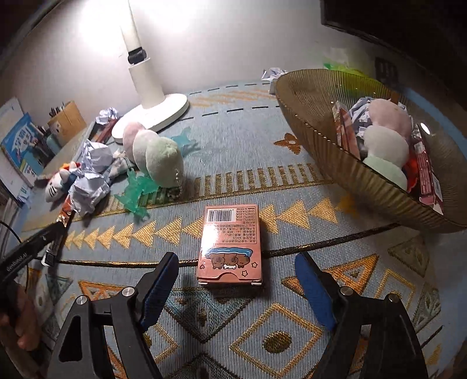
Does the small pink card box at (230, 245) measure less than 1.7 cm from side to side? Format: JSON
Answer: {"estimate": false}
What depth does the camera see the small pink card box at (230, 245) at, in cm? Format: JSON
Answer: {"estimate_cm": 11.4}
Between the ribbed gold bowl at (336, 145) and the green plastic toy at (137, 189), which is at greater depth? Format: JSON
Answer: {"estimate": "green plastic toy"}
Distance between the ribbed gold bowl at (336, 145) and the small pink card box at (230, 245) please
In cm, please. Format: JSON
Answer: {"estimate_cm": 8.7}
